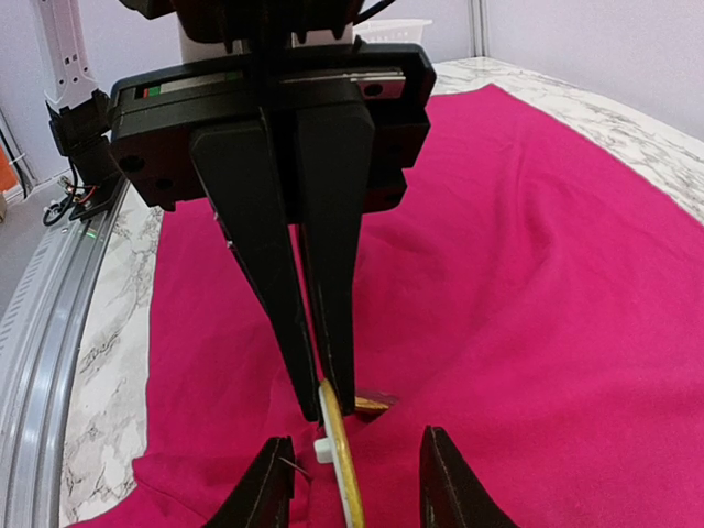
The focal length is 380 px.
In this image, the depth of the surface at x=37, y=295 is roughly 29.2 cm.
Depth-wise, the surface at x=480, y=244 exceeds the surface at x=281, y=371 by 6.7 cm.
The z-distance from the camera to the surface at x=210, y=337 is 21.5 cm.
The surface at x=285, y=308 appears at a camera distance of 8.8 cm.
Looking at the surface at x=266, y=18 and the surface at x=161, y=72, what sits nearer the lens is the surface at x=266, y=18.
